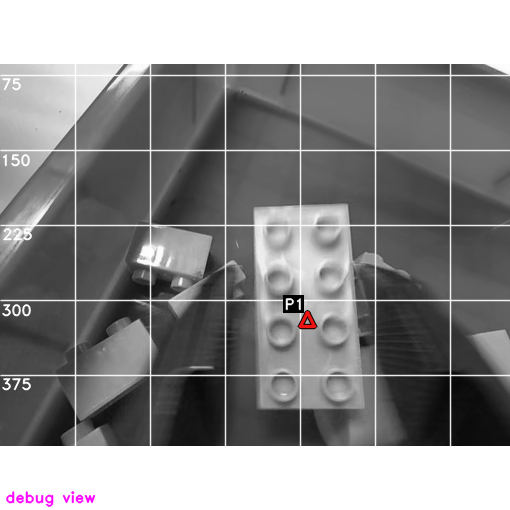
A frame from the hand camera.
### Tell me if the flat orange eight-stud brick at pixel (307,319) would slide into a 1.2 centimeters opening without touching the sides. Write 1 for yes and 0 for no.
0

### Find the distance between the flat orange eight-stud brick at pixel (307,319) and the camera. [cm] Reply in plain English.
I'd estimate 9.5 centimeters.

